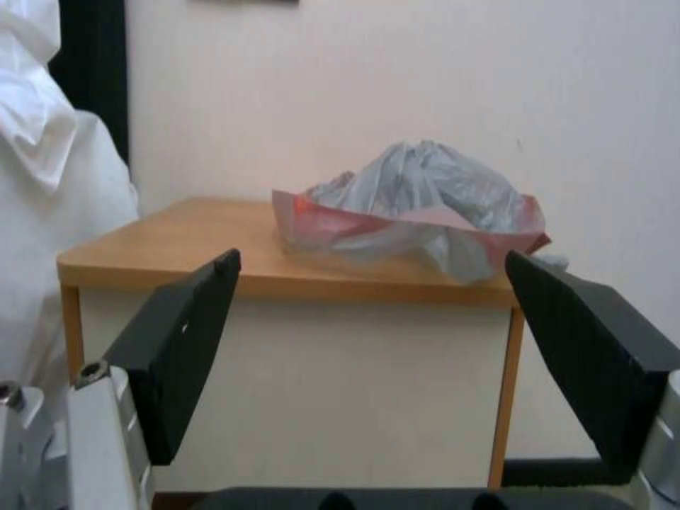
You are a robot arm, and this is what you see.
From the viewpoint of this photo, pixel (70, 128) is 36.7 centimeters away.
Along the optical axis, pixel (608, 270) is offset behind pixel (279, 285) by 37.2 centimeters.
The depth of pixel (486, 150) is 59.1 centimeters.
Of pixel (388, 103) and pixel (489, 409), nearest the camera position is pixel (489, 409).
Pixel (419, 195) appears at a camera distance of 30.0 centimeters.
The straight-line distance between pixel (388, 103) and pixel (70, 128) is 43.2 centimeters.
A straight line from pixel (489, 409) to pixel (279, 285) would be 21.3 centimeters long.
